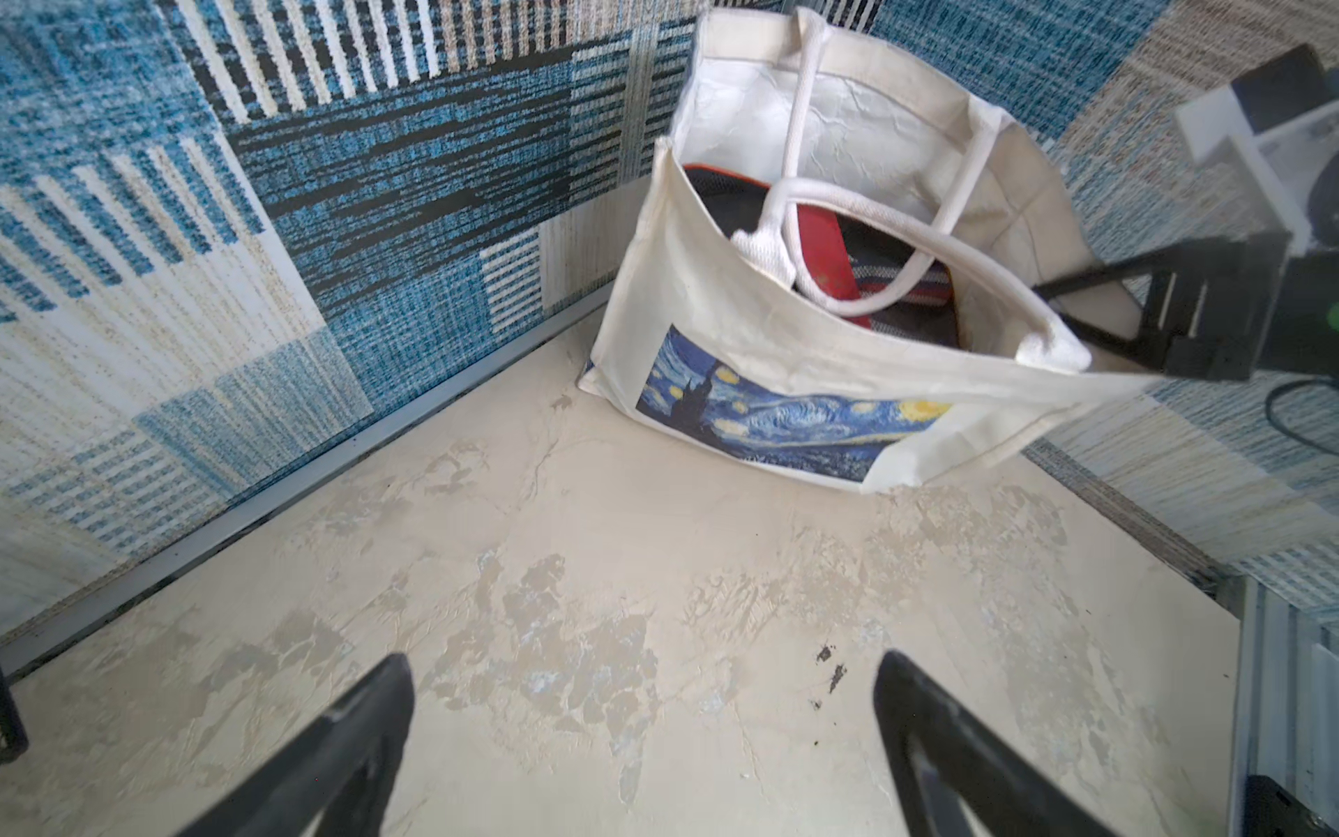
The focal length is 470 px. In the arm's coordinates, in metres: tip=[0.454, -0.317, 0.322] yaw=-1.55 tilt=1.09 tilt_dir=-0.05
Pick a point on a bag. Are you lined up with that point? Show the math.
Bag: at (736, 364)
Spot straight below the gripper: (589, 736)
Offset right in the image ≈ 0.082 m
Offset up in the image ≈ 0.200 m
Image right, in the arm's axes = (cos(yaw), sin(yaw)) = (cos(-1.55), sin(-1.55)) = (0.021, -1.000)
Image up, in the arm's axes = (-sin(yaw), cos(yaw)) = (1.000, 0.021)
Move = offset right × image right + offset up × image up = 0.082 × (0.021, -1.000) + 0.200 × (1.000, 0.021) = (0.202, -0.078) m
New position = tip + move = (0.454, -0.317) + (0.202, -0.078) = (0.656, -0.395) m
Distance to move = √(0.202² + (-0.078)²) = 0.217 m
Lined up (within 0.02 m)? 0.217 ≥ 0.02, so no
